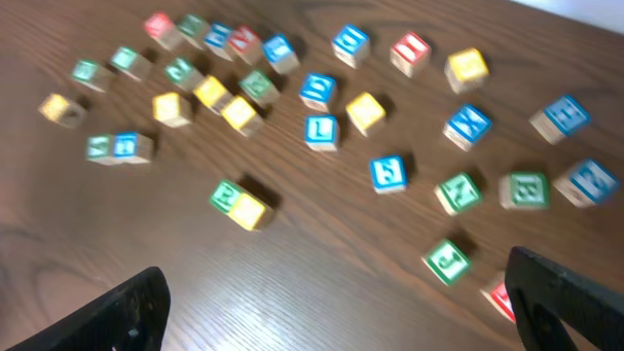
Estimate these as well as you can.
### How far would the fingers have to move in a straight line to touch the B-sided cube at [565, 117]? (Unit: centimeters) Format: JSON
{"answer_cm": 33}

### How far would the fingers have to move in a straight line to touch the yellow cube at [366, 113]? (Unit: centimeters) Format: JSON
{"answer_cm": 28}

